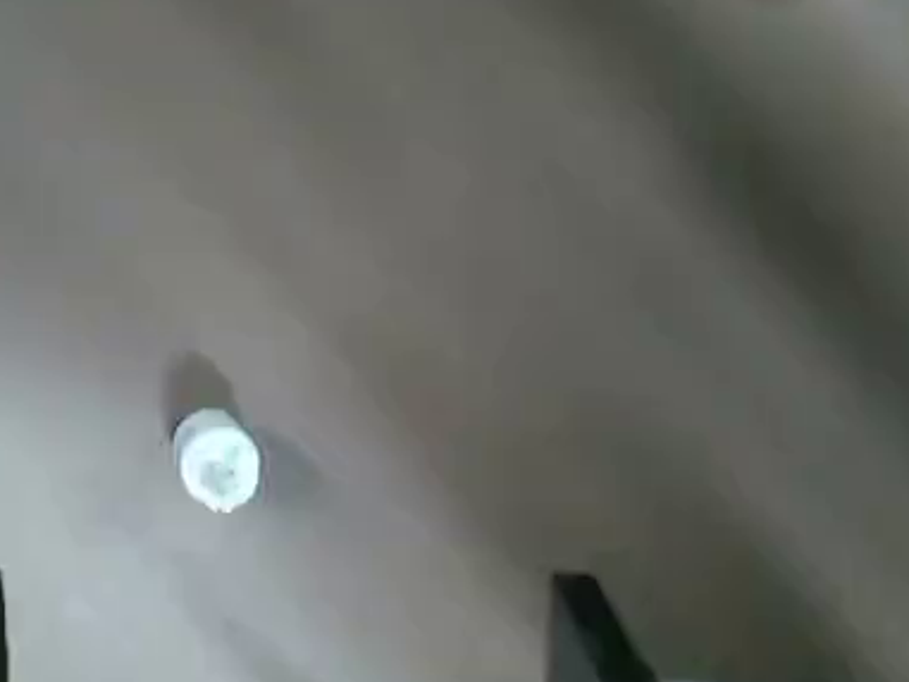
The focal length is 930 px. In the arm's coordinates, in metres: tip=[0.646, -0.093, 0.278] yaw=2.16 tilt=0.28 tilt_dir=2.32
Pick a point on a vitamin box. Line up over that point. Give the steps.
Vitamin box: at (213, 466)
Going straight down, the gripper lands at: (160, 349)
Offset right in the picture: about 0.018 m
Offset up in the picture: about -0.045 m
Picture right, in the arm's axes = (cos(yaw), sin(yaw)) = (cos(2.16), sin(2.16)) = (-0.556, 0.831)
Picture up, in the arm's axes = (-sin(yaw), cos(yaw)) = (-0.831, -0.556)
Move = offset right * picture right + offset up * picture up = 0.018 * (-0.556, 0.831) + (-0.045) * (-0.831, -0.556) = (0.027, 0.040) m
Target = tip + move = (0.646, -0.093) + (0.027, 0.040) = (0.673, -0.053) m
Distance to move = sqrt(0.027^2 + 0.040^2) = 0.048 m
Already lined up (within 0.02 m)? 0.048 >= 0.02, so no
